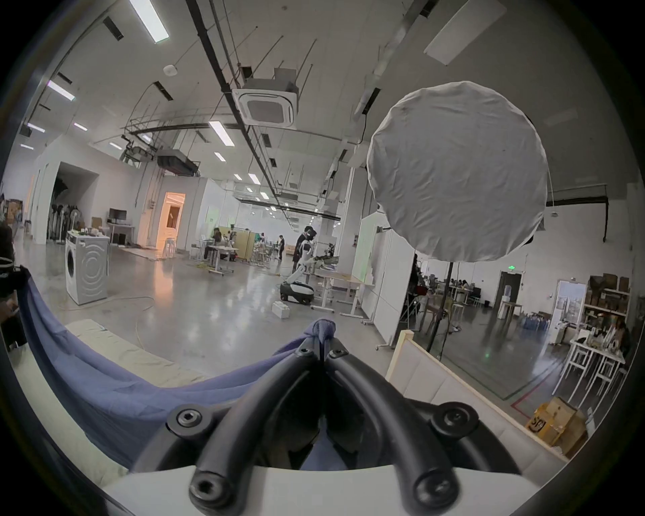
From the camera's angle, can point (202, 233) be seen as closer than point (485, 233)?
No

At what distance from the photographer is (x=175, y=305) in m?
2.27

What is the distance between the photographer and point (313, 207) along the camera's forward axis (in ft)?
24.79

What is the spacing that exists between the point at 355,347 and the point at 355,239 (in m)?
3.90

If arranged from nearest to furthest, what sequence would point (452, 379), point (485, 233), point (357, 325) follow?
point (452, 379)
point (485, 233)
point (357, 325)

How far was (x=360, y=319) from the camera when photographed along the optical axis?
355.0 cm

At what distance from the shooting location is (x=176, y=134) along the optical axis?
4.76 m

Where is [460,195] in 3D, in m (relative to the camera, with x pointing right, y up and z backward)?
(0.568, 0.260, -0.625)

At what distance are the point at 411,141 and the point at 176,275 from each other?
16.214ft

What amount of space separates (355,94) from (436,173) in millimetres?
4820

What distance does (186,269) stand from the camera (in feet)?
14.34

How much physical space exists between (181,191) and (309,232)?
5550 mm

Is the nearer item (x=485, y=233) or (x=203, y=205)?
(x=485, y=233)

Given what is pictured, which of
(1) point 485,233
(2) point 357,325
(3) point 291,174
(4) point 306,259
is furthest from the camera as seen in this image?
(3) point 291,174

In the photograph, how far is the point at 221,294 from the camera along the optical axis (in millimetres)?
3366

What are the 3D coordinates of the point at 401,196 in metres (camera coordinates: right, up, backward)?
(0.365, 0.283, -0.802)

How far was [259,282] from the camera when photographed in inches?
195.87

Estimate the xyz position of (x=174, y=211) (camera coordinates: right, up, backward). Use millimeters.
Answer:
(-5576, 1766, -5613)

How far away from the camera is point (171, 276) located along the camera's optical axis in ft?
11.29

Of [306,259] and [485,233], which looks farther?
[306,259]

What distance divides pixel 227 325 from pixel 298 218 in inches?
217.98

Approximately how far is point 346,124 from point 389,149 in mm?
5612

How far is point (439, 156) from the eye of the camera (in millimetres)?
587
